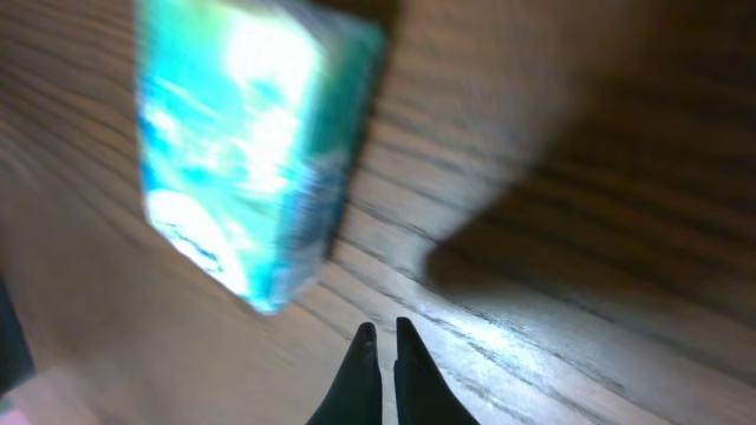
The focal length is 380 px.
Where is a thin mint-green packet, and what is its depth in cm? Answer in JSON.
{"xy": [255, 70], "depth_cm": 7.7}
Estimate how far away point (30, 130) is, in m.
0.207
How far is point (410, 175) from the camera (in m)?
0.097
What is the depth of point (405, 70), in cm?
8.9
